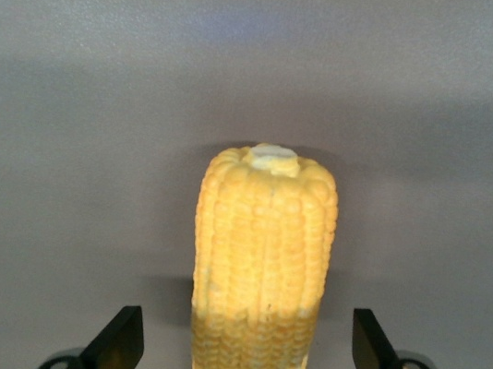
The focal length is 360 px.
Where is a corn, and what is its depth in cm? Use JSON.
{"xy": [263, 250], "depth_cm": 11.5}
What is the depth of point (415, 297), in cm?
16.7
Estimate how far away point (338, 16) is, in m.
0.131
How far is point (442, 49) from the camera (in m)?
0.133
